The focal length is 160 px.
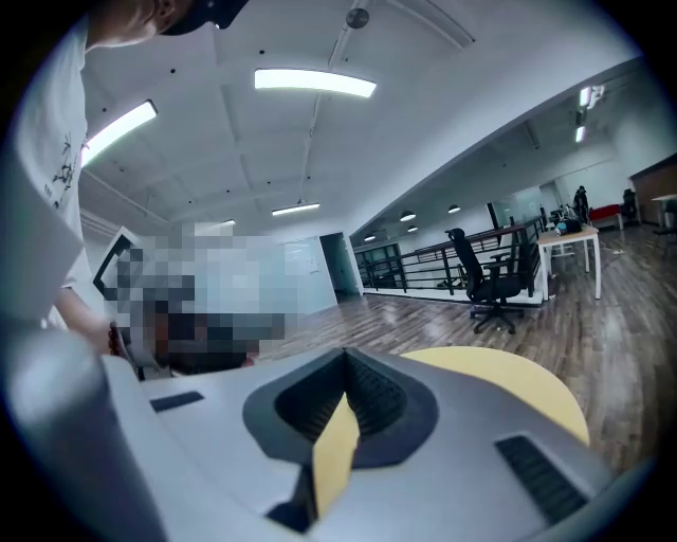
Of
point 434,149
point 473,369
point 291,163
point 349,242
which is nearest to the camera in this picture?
point 473,369

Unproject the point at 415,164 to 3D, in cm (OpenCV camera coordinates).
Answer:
(124.3, -177.5, 235.1)

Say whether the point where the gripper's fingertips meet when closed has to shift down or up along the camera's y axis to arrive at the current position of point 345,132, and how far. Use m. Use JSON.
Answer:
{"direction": "up", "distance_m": 2.716}

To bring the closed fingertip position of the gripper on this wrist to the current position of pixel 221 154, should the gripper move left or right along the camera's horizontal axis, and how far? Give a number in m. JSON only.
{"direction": "left", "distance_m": 2.304}

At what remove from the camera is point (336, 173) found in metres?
3.84

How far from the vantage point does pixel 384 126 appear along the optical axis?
2521 millimetres

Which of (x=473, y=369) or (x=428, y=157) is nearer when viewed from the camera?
(x=473, y=369)

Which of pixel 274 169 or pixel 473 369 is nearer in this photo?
pixel 473 369

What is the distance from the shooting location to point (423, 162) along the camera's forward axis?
2.19 meters

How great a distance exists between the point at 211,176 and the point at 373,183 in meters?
3.71

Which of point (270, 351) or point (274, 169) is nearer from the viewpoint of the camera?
point (270, 351)

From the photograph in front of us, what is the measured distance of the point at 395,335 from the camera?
6.656 ft

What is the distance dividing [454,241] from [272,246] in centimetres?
445.7

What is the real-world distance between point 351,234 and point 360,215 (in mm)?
838

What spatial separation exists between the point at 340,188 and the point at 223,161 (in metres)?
3.20

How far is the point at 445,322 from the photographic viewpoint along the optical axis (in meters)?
1.85

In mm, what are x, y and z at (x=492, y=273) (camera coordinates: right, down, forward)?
(1407, 62, 1182)

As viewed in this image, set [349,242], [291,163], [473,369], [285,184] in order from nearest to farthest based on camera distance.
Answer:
[473,369] < [291,163] < [285,184] < [349,242]

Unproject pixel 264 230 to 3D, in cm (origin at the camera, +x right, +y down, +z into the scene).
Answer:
(-236.6, -111.4, 447.2)

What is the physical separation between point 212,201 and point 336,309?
4.45 metres

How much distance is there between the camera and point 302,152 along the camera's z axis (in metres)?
2.94

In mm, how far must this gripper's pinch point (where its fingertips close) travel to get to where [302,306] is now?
4758

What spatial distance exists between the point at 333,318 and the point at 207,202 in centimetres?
438.0

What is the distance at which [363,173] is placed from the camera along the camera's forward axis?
12.279ft

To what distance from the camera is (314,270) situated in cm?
482.6

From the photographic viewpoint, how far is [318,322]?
11.990ft

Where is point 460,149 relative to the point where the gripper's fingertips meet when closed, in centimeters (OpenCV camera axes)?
(160.1, -164.8, 147.3)
